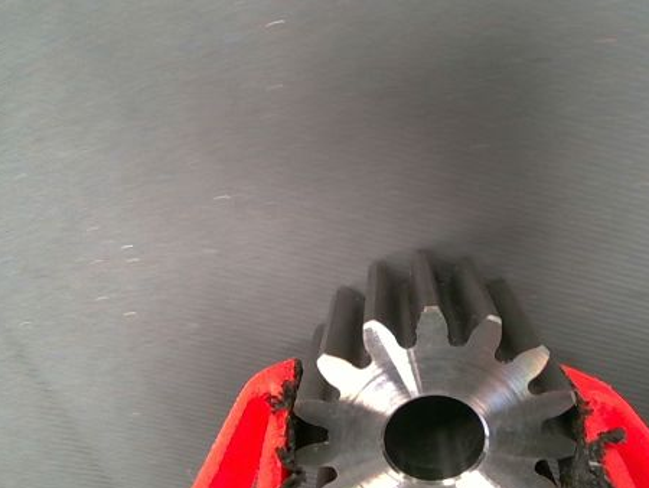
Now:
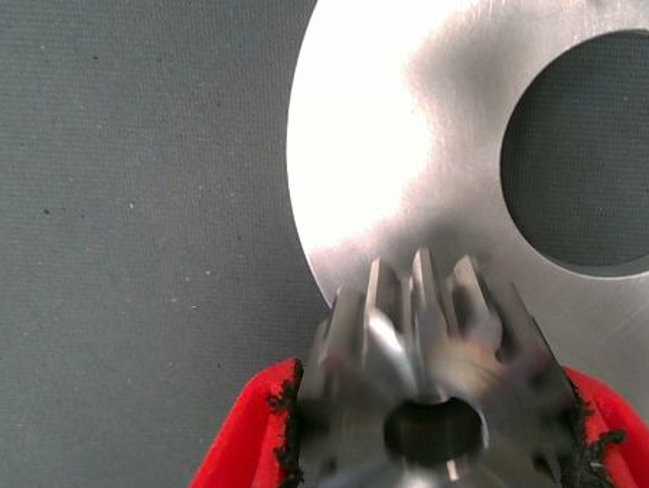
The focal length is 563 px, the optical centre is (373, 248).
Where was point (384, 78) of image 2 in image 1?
out of view
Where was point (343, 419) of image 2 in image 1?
moved
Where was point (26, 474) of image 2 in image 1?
[238, 80]
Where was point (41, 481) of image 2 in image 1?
[257, 98]
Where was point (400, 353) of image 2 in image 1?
moved
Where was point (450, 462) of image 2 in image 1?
moved
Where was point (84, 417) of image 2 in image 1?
out of view
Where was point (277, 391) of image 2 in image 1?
on the gripper
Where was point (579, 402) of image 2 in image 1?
on the gripper
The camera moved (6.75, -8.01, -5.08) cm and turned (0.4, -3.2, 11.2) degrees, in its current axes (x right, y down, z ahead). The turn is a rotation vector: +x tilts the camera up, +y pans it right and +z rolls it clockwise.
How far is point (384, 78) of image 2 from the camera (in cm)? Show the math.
In image 1: out of view, so can't triangulate
Depth ≈ 11.0 cm
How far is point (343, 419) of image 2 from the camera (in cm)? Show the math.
In image 1: it moved, so can't triangulate
Depth ≈ 8.2 cm
